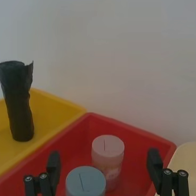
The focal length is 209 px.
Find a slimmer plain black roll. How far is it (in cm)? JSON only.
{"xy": [18, 101], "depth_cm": 38.5}
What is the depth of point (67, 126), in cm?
37.7
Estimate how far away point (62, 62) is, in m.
0.516
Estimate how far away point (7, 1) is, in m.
0.535
